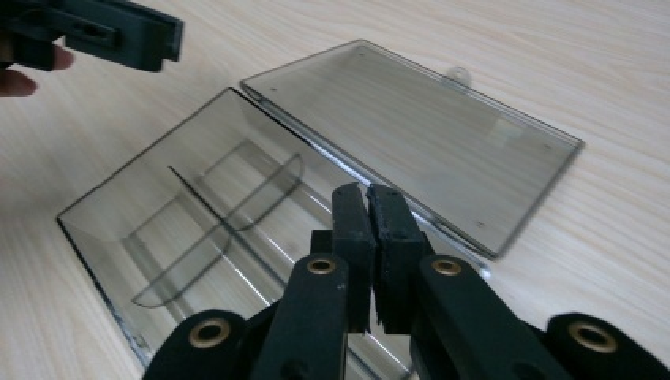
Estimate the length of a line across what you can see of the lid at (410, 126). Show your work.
Real span ≈ 20.9 cm
Edge pixels: (298, 61), (539, 202)
Span in the image = √((539 - 298)² + (202 - 61)²) = 279 px
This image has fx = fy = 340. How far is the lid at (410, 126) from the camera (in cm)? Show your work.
Distance from the camera = focal length × real span / span in the image = 340 × 20.9 / 279 = 25.5 cm
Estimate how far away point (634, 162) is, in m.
0.20
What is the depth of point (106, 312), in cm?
19.9
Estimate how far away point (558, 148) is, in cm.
21.3
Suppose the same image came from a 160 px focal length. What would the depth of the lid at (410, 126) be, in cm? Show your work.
Distance from the camera = focal length × real span / span in the image = 160 × 20.9 / 279 = 12.0 cm
